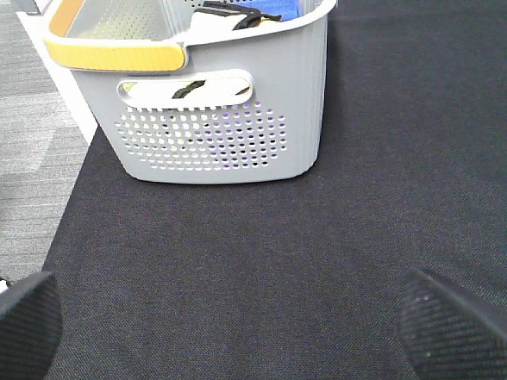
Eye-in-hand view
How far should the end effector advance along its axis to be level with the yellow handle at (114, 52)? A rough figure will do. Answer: 26 cm.
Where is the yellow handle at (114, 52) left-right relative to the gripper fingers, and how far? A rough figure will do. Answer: 9 cm left.
